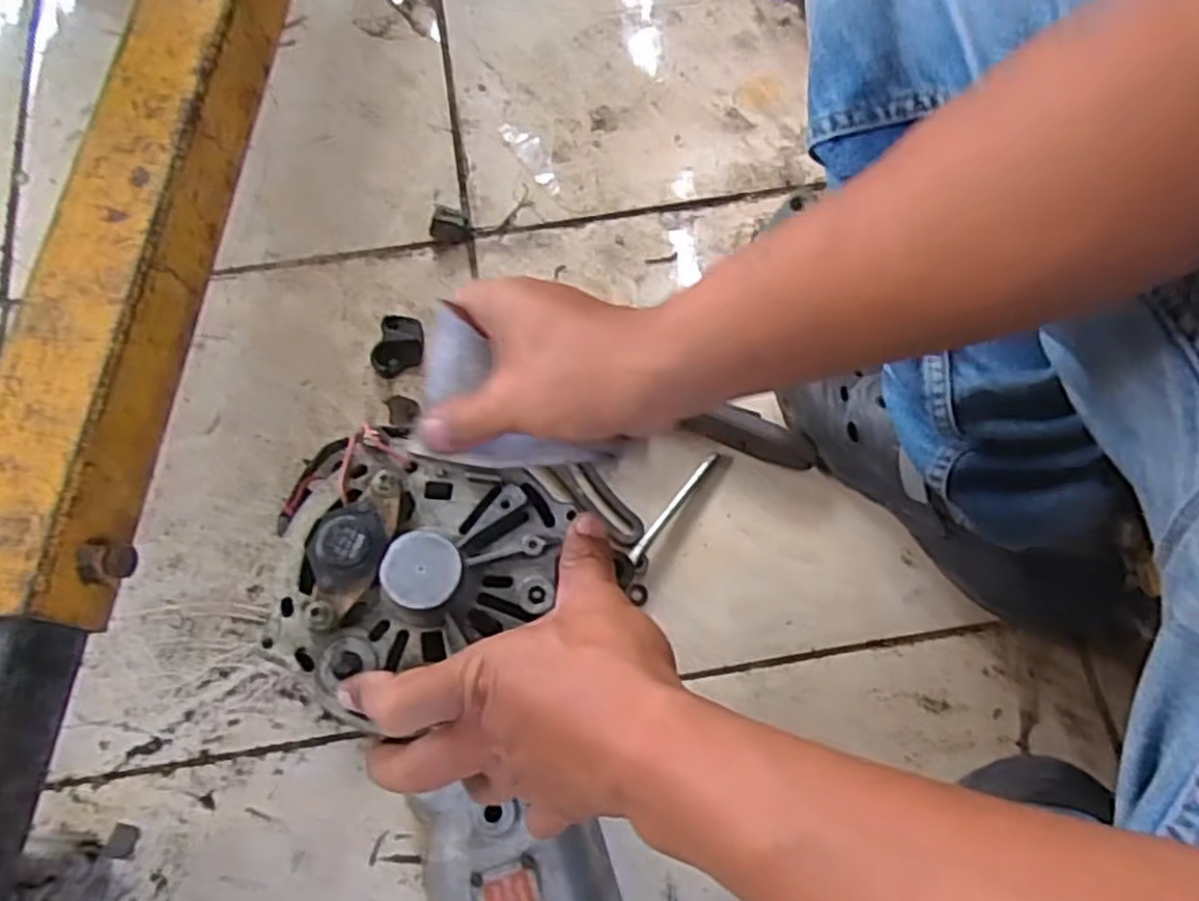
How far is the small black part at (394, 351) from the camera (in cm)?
65.7
